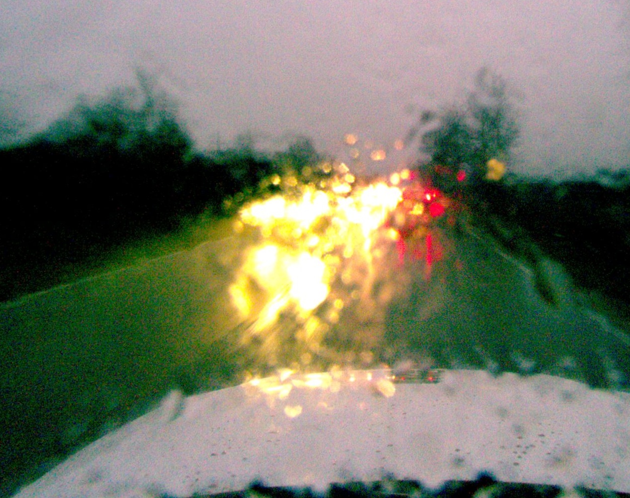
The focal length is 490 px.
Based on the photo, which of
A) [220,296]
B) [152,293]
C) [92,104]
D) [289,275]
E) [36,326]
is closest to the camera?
[36,326]

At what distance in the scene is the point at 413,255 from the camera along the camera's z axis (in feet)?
63.1

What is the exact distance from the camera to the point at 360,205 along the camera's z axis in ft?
135

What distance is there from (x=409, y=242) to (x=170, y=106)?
491 inches

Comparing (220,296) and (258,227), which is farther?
(258,227)

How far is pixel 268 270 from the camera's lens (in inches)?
372

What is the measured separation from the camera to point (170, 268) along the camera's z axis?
34.1ft

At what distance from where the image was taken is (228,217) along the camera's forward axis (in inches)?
993

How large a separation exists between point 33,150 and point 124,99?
16.2 ft

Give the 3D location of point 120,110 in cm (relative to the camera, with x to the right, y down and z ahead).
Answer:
(-765, -560, 2066)

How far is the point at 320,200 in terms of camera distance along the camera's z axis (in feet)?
56.5

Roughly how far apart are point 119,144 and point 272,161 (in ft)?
56.3

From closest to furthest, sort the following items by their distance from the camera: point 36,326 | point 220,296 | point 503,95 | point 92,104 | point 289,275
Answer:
1. point 36,326
2. point 220,296
3. point 289,275
4. point 92,104
5. point 503,95

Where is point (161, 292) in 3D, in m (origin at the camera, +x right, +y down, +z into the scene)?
(-2.19, 0.59, 7.91)

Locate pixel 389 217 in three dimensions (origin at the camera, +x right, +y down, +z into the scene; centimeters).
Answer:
(302, -124, 1912)

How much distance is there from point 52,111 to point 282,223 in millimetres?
10241

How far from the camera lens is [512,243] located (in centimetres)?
1275

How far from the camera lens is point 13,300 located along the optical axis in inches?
308

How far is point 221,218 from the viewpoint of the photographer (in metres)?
24.9

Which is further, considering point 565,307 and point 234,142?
point 234,142

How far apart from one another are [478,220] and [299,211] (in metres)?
7.75

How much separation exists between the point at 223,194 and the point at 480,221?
581 inches

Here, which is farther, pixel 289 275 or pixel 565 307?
pixel 289 275
